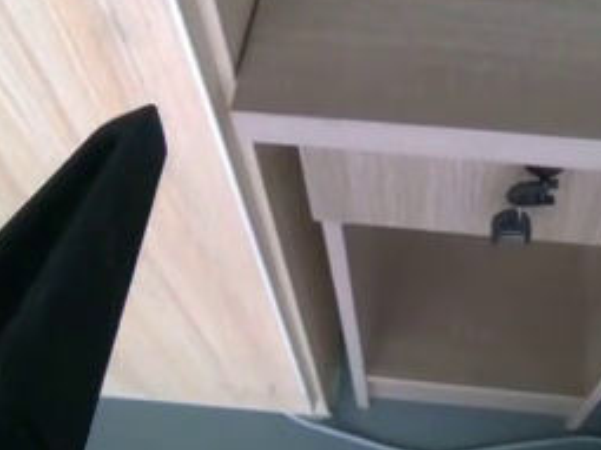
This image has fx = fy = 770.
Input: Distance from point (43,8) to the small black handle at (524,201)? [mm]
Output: 272
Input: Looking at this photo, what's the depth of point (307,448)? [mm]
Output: 1034
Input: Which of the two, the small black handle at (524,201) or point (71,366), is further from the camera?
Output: small black handle at (524,201)
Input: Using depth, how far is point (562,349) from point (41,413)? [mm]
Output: 921
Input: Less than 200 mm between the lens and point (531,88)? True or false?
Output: False
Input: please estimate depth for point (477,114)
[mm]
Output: 397
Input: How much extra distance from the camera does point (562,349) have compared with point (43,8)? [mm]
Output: 563
